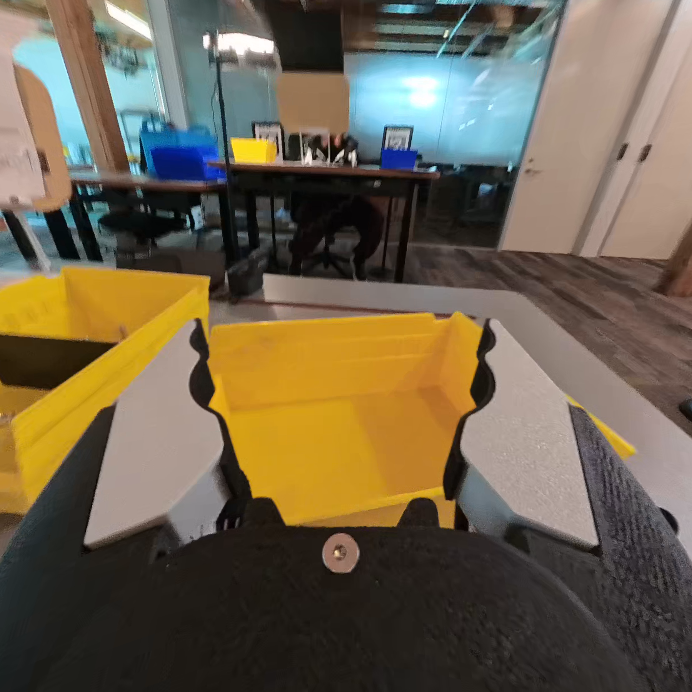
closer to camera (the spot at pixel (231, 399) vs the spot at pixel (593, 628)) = spot at pixel (593, 628)
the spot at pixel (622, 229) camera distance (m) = 3.67
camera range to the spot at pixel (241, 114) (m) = 3.35
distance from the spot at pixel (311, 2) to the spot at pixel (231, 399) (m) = 4.26
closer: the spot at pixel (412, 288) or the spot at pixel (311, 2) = spot at pixel (412, 288)
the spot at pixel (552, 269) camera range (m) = 3.30
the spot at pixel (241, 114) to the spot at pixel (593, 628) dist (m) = 4.37
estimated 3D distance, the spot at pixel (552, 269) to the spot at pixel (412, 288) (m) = 3.36
